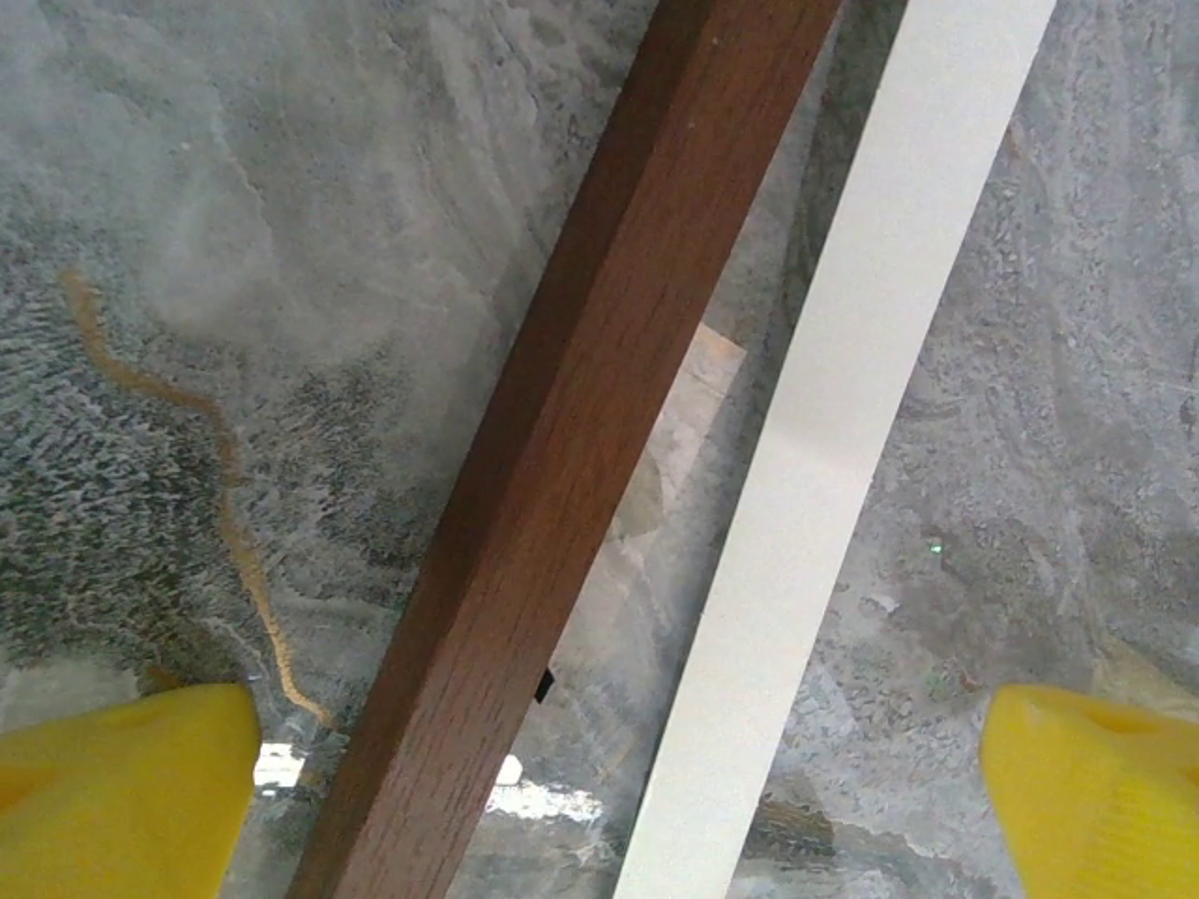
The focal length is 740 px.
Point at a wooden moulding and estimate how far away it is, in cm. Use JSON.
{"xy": [718, 75], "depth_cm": 8.2}
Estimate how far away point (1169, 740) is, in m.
0.073
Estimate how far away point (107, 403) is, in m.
0.078
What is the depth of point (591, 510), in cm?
9.1
